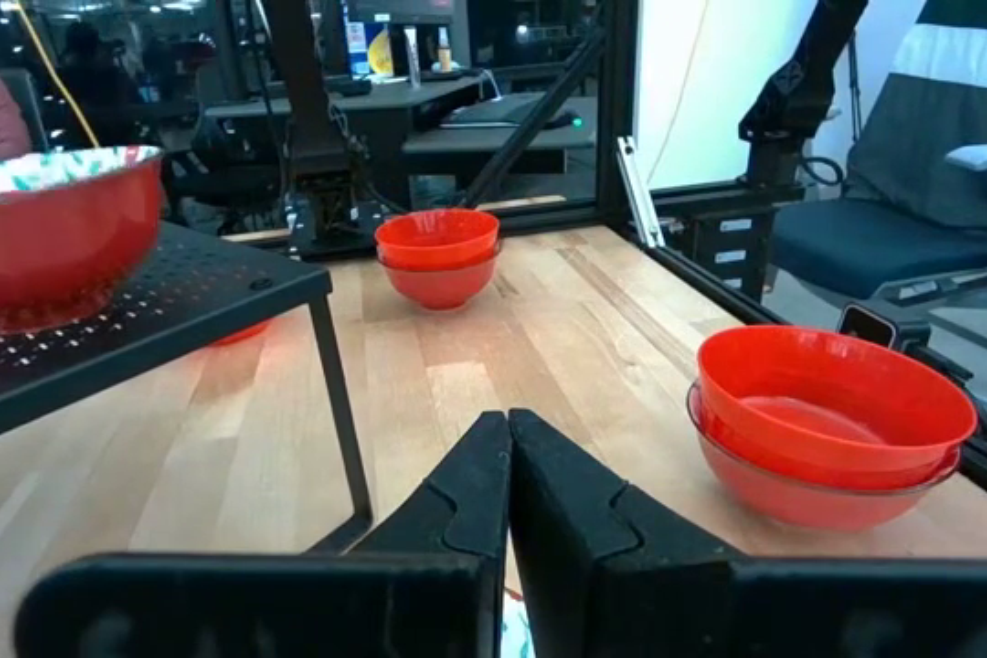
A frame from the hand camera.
Prompt: What about the plain red mini bowl at (443, 289), within 20 centimetres of the jaw tips?
Response: No

